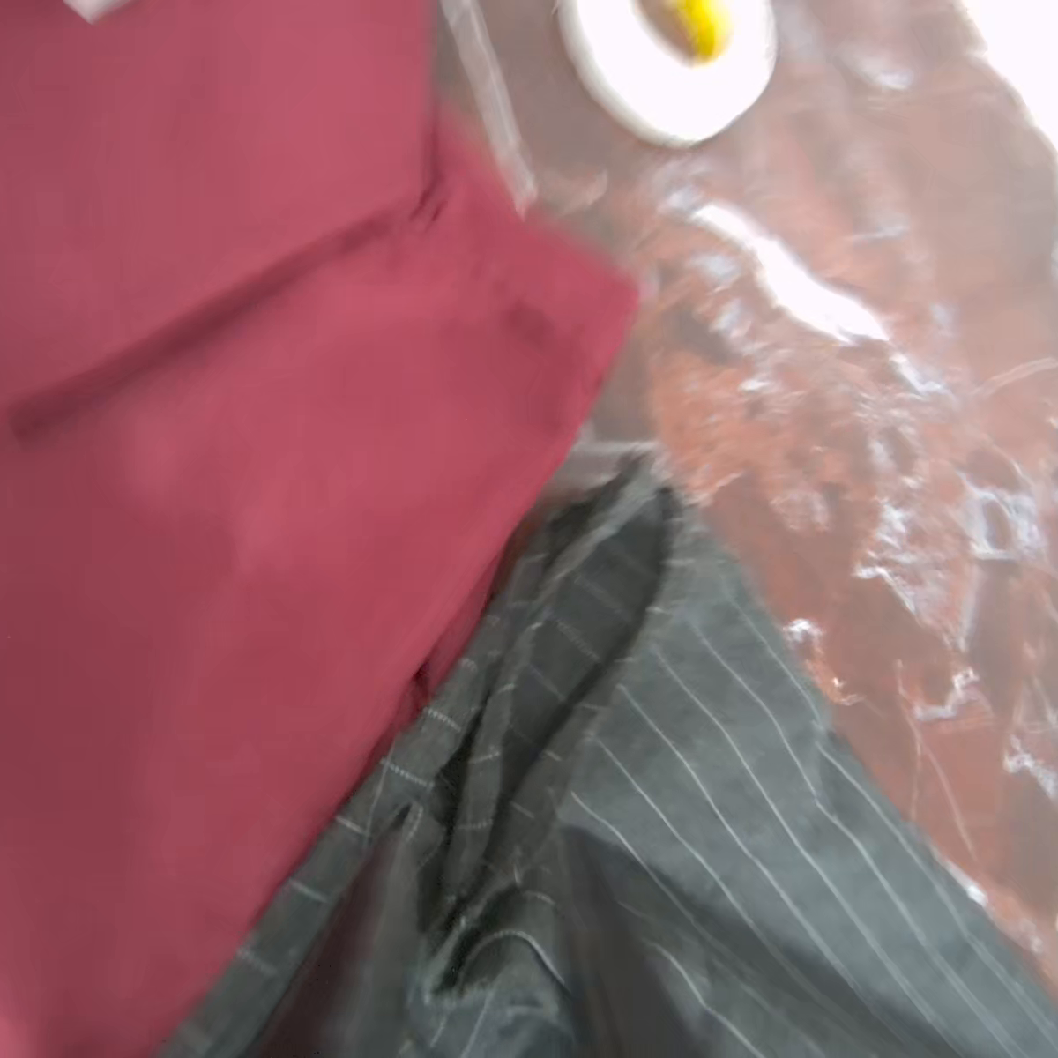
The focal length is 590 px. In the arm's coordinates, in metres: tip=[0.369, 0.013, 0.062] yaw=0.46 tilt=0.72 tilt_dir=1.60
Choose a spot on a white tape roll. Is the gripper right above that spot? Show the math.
White tape roll: at (677, 97)
Where the gripper would land: (478, 870)
Error right in the picture ≈ 0.086 m
Error up in the picture ≈ 0.198 m
Picture right, in the arm's axes = (cos(yaw), sin(yaw)) = (cos(0.46), sin(0.46)) = (0.896, 0.444)
Picture up, in the arm's axes = (-sin(yaw), cos(yaw)) = (-0.444, 0.896)
Move = error right × picture right + error up × picture up = 0.086 × (0.896, 0.444) + 0.198 × (-0.444, 0.896) = (-0.011, 0.216) m
Goal = tip + move = (0.369, 0.013) + (-0.011, 0.216) = (0.358, 0.229) m
Distance to move = √((-0.011)² + 0.216²) = 0.216 m
Lined up (within 0.02 m)? 0.216 ≥ 0.02, so no
